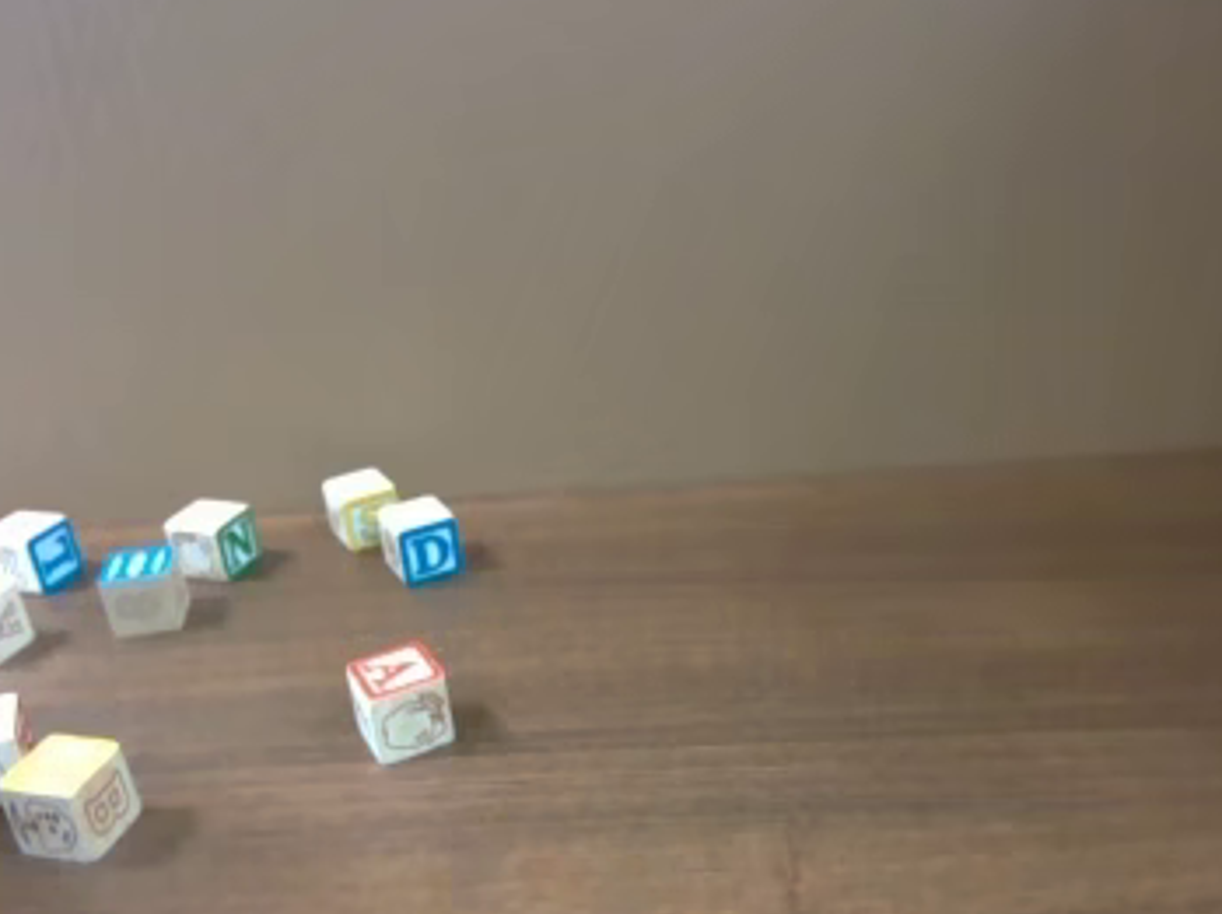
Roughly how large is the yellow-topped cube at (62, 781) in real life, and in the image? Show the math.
True size ≈ 4.7 cm
Endpoints: (46, 736), (92, 860)
Apparent size = √((92 - 46)² + (860 - 736)²) = 132 px
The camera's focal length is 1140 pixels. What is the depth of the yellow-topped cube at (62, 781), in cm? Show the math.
Distance from the camera = focal length · true size / apparent size = 1140 · 4.7 / 132 = 40.6 cm
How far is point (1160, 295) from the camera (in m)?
0.606
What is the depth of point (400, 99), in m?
0.535
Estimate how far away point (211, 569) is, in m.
0.555
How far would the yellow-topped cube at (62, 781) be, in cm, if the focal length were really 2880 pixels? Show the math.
Distance from the camera = focal length · true size / apparent size = 2880 · 4.7 / 132 = 102.5 cm
